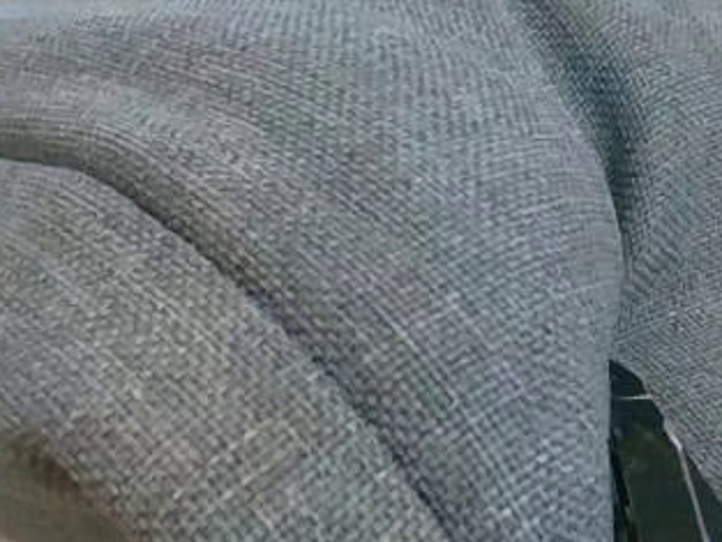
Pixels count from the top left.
<question>For this image, is point (700, 294) less than 0.07 m away from the camera? Yes or no?</question>
<answer>no</answer>
<question>Say the depth of point (307, 388).</question>
<answer>Its depth is about 0.065 m.</answer>
<question>How far from the camera would you say point (536, 280) is?</question>
<answer>It's about 0.075 m away.</answer>
<question>From point (697, 536), how far is point (527, 26)?</question>
<answer>approx 0.069 m</answer>
<question>farther from camera: point (1, 58) or point (151, 128)?</question>
<answer>Looks like point (1, 58).</answer>
